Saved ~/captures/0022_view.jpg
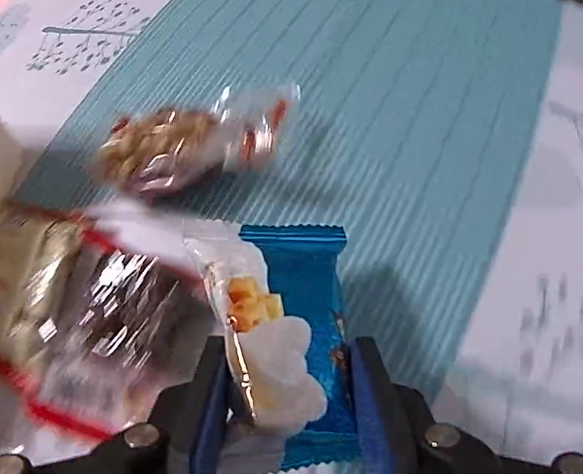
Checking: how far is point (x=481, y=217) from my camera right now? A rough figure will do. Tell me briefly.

Point (x=481, y=217) has a depth from the camera of 17 centimetres.

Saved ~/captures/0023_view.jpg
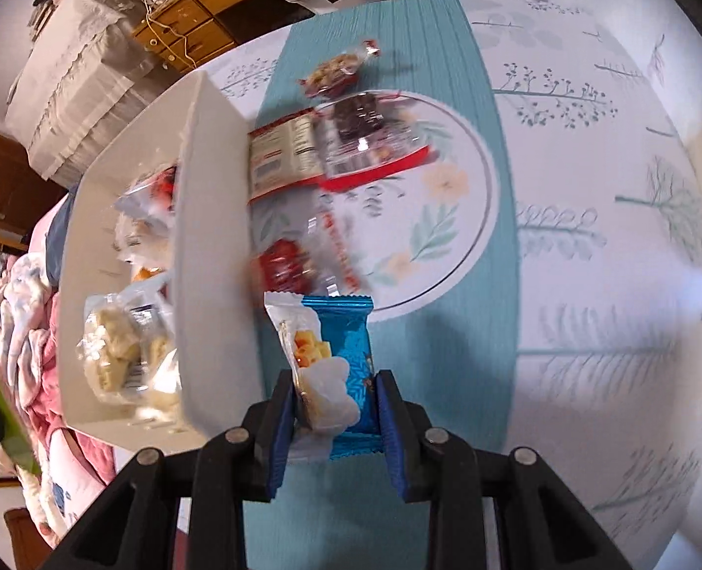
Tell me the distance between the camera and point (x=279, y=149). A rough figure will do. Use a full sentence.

From where the picture was taken, point (x=279, y=149) is about 24 centimetres away.

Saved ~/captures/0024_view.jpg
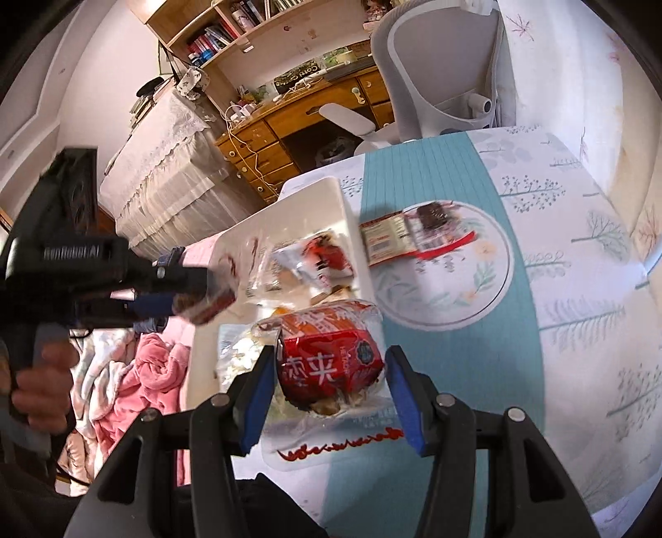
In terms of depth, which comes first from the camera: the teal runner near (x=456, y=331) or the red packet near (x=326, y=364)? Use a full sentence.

Comparing the teal runner near (x=456, y=331) and the red packet near (x=326, y=364), the smaller distance from the camera belongs to the red packet.

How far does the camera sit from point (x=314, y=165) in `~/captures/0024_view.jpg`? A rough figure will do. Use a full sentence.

The camera sees point (x=314, y=165) in `~/captures/0024_view.jpg` at a depth of 147 centimetres.

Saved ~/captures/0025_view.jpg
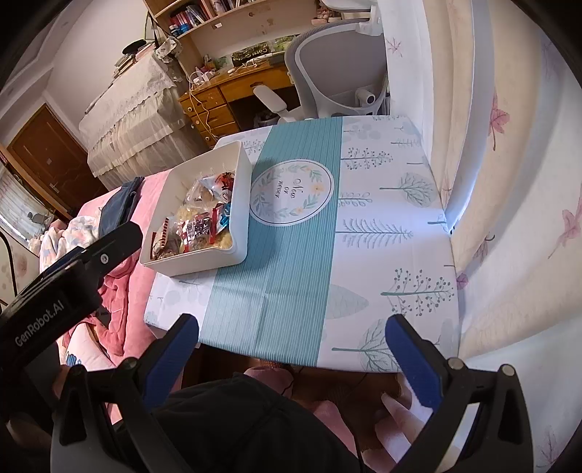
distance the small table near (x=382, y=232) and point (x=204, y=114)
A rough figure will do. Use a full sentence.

Measured in 3D, the distance from the small table near (x=382, y=232) to point (x=204, y=114) is 150 centimetres.

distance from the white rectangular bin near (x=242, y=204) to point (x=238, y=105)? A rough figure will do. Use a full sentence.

Measured point to point, the white rectangular bin near (x=242, y=204) and point (x=238, y=105) are 131 centimetres apart.

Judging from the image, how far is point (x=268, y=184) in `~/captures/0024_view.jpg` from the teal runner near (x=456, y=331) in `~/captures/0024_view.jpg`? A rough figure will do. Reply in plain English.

Straight-line distance, point (x=268, y=184) in `~/captures/0024_view.jpg` to the teal runner near (x=456, y=331) in `~/captures/0024_view.jpg`: 142 centimetres.

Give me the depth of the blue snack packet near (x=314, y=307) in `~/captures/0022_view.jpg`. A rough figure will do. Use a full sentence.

The blue snack packet near (x=314, y=307) in `~/captures/0022_view.jpg` has a depth from the camera of 13 centimetres.

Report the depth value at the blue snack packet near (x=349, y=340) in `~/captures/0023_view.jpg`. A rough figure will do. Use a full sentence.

The estimated depth of the blue snack packet near (x=349, y=340) in `~/captures/0023_view.jpg` from the camera is 13 centimetres.

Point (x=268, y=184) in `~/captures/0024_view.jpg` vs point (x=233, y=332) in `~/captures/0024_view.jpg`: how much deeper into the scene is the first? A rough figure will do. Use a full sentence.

Point (x=268, y=184) in `~/captures/0024_view.jpg` sits deeper in the scene than point (x=233, y=332) in `~/captures/0024_view.jpg`, by 107 centimetres.

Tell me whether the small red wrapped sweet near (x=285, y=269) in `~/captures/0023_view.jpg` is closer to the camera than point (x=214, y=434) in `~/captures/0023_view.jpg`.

no

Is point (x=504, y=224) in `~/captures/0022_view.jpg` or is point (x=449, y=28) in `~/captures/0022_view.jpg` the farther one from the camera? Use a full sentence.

Of point (x=504, y=224) in `~/captures/0022_view.jpg` and point (x=449, y=28) in `~/captures/0022_view.jpg`, the camera is farther from point (x=449, y=28) in `~/captures/0022_view.jpg`.

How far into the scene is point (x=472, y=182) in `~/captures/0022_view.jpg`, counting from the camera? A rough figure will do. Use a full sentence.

In camera coordinates, point (x=472, y=182) in `~/captures/0022_view.jpg` has a depth of 17 centimetres.

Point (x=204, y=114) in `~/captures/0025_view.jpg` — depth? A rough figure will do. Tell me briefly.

Point (x=204, y=114) in `~/captures/0025_view.jpg` is at a depth of 127 centimetres.

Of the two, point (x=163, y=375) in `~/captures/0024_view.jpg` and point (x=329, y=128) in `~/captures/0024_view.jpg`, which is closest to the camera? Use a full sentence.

Looking at point (x=163, y=375) in `~/captures/0024_view.jpg` and point (x=329, y=128) in `~/captures/0024_view.jpg`, what sits nearer the lens is point (x=163, y=375) in `~/captures/0024_view.jpg`.

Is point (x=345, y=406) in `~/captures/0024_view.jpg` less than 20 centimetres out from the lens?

yes

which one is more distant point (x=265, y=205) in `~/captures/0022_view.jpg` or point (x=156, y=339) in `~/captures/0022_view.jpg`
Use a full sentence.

Of point (x=265, y=205) in `~/captures/0022_view.jpg` and point (x=156, y=339) in `~/captures/0022_view.jpg`, the one farther from the camera is point (x=265, y=205) in `~/captures/0022_view.jpg`.

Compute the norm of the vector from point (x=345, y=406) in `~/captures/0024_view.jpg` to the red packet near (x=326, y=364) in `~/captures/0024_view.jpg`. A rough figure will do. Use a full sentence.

A string stretched from point (x=345, y=406) in `~/captures/0024_view.jpg` to the red packet near (x=326, y=364) in `~/captures/0024_view.jpg` would measure 2 centimetres.

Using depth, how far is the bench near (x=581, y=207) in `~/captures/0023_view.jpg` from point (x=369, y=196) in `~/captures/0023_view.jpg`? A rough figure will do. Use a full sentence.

The straight-line distance between the bench near (x=581, y=207) in `~/captures/0023_view.jpg` and point (x=369, y=196) in `~/captures/0023_view.jpg` is 16 centimetres.

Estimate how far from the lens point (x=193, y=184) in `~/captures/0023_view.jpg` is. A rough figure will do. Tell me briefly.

Point (x=193, y=184) in `~/captures/0023_view.jpg` sits 17 centimetres from the camera.

